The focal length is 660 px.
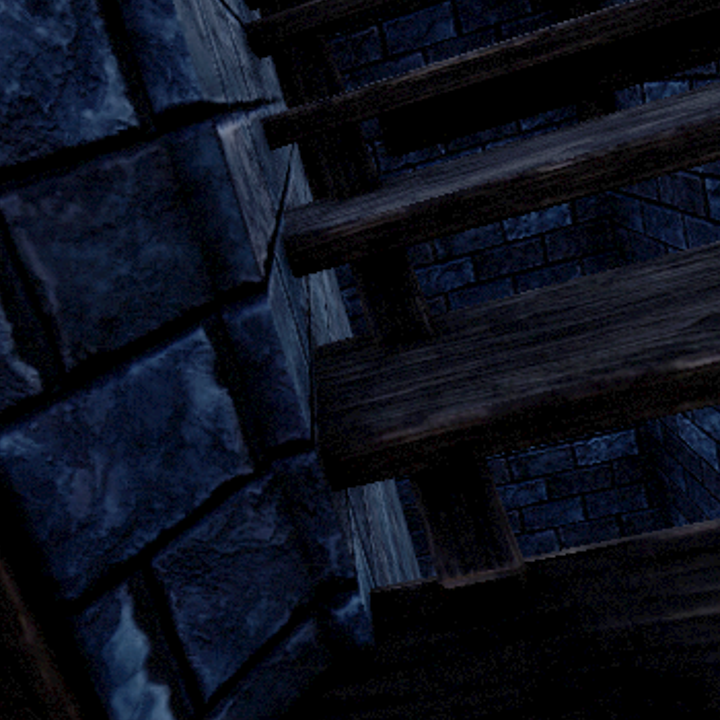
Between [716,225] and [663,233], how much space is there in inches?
17.8

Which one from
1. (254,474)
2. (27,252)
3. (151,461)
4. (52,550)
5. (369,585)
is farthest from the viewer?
(369,585)

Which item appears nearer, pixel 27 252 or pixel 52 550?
pixel 27 252

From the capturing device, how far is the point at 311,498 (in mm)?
771

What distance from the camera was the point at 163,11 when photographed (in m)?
0.56

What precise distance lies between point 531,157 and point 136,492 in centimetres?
84

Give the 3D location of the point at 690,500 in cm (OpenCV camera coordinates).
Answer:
(173, 72, 401)

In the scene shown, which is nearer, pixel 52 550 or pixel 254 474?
pixel 52 550

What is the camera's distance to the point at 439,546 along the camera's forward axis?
0.84 m

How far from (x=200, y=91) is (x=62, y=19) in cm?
14

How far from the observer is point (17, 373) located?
520 mm

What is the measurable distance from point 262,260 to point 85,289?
0.72ft

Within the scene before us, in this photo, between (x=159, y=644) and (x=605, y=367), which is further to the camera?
(x=605, y=367)

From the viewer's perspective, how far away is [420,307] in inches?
41.6

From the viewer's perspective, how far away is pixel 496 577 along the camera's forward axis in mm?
814

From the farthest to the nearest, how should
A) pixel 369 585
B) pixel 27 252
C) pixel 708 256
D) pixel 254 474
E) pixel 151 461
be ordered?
pixel 708 256 → pixel 369 585 → pixel 254 474 → pixel 151 461 → pixel 27 252

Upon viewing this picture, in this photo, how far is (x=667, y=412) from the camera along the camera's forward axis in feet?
2.64

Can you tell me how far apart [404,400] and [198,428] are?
0.94 ft

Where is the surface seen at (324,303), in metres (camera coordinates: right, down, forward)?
(-0.10, -0.15, 1.73)

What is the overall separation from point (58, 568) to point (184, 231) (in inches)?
13.0

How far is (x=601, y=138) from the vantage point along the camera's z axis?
3.60 feet

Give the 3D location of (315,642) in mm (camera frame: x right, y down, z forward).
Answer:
(-59, 327, 817)

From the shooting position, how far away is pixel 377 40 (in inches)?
129
